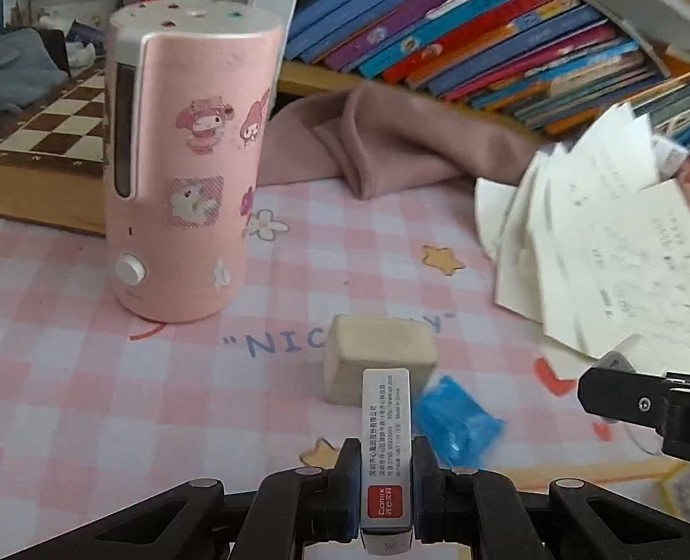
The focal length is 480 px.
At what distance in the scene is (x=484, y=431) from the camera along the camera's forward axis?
0.236 metres

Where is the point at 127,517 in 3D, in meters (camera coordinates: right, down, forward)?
(-0.042, 0.042, 0.076)

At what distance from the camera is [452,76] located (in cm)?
54.0

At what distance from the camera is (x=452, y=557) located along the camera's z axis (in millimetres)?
201

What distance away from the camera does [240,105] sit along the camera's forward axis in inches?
7.81

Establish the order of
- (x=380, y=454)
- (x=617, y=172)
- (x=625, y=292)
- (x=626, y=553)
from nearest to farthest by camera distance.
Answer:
1. (x=626, y=553)
2. (x=380, y=454)
3. (x=625, y=292)
4. (x=617, y=172)

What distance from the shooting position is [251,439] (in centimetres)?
22.8

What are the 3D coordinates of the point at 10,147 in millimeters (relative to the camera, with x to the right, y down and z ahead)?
(-244, -102, 281)

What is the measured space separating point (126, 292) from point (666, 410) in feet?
0.850

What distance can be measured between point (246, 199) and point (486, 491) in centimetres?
19.6

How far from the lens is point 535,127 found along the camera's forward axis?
23.11 inches

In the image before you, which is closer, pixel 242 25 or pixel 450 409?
pixel 242 25

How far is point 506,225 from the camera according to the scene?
418mm

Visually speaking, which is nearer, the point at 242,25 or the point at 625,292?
the point at 242,25

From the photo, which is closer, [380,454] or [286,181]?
[380,454]

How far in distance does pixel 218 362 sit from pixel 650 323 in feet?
1.238

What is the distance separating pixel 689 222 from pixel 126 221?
630 mm

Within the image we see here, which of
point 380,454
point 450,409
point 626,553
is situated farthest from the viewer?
point 450,409

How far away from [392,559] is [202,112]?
0.703ft

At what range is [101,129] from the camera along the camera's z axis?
0.317m

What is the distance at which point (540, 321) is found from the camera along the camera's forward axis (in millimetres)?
346

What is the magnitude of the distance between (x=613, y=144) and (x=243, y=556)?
57.2cm

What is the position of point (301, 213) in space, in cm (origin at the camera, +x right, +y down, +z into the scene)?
(-3.4, -5.2, 37.6)
